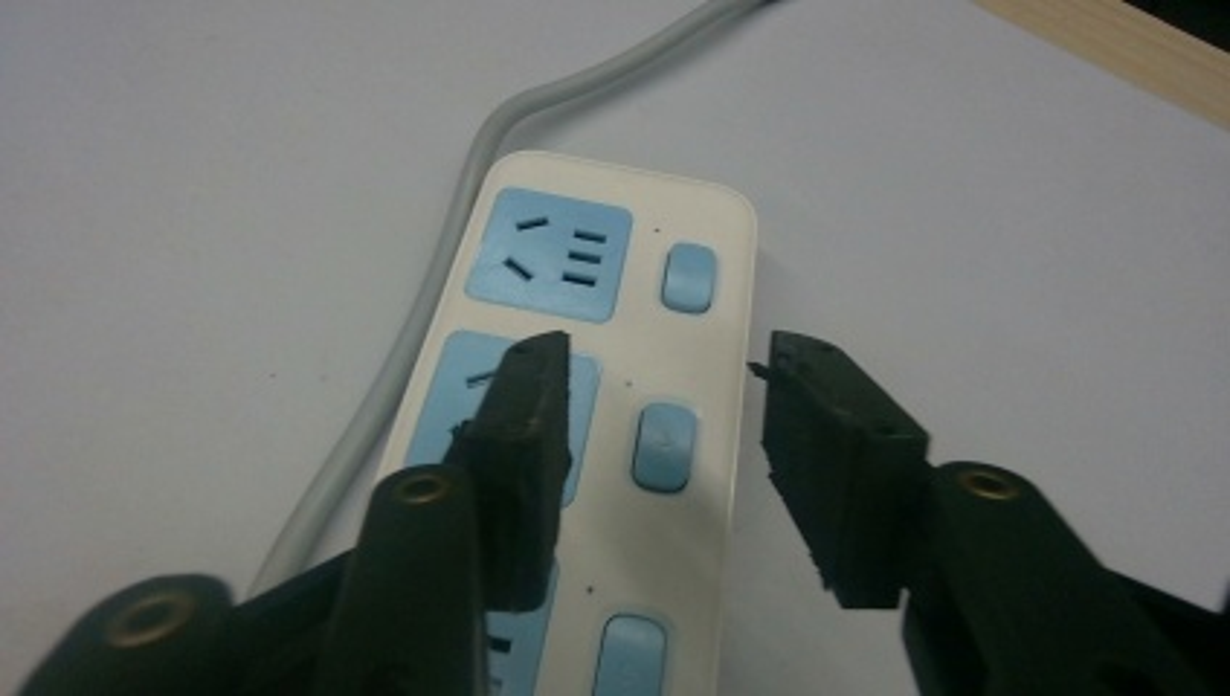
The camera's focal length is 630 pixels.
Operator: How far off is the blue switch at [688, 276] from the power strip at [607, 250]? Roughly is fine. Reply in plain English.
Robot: Somewhere around 2cm.
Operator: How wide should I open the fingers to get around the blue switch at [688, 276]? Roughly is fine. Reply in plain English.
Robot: Around 1cm across.
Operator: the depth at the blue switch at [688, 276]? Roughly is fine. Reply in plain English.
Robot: Its depth is about 15cm.
